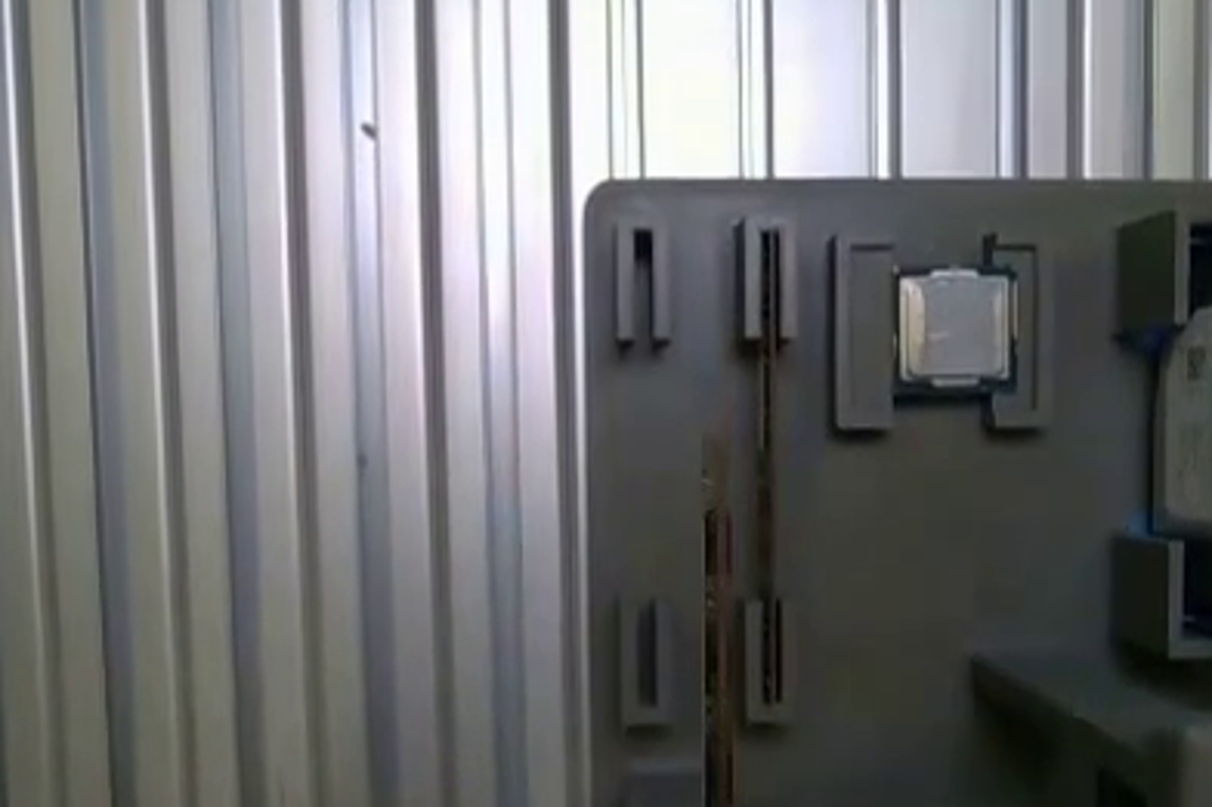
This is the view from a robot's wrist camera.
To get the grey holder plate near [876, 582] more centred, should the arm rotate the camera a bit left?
No.
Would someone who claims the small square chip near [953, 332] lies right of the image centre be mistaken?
No.
